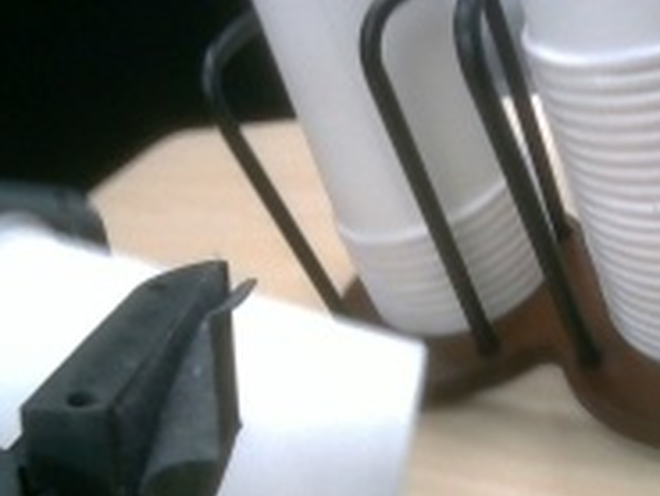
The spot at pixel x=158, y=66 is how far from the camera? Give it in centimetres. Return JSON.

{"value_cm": 146.3}

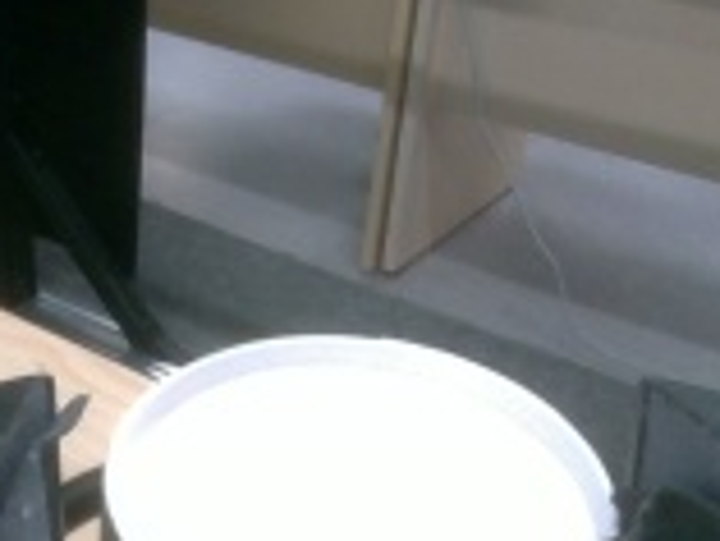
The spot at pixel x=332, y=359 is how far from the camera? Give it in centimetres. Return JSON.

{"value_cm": 12.3}

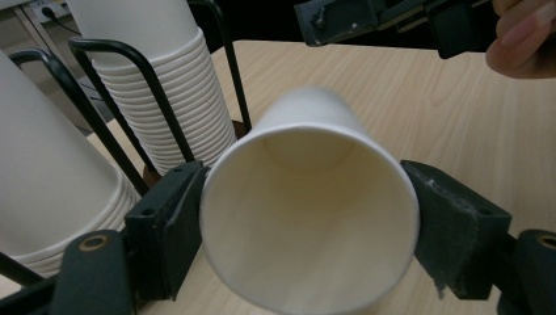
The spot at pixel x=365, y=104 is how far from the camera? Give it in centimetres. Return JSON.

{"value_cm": 29.6}

